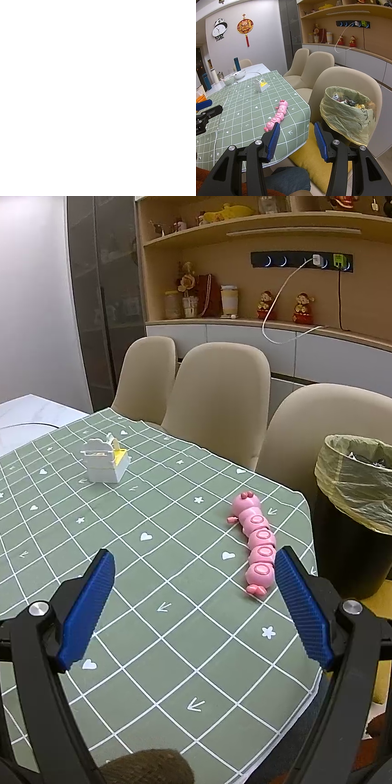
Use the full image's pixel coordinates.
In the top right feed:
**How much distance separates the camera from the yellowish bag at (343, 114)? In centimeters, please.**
Roughly 25.1 cm from the viewpoint.

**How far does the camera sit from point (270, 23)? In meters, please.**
I'd say 1.590 m.

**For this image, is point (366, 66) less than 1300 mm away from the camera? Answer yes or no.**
Yes

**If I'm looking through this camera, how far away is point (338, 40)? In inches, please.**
It's 36.5 in away.

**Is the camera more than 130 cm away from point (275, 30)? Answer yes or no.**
Yes

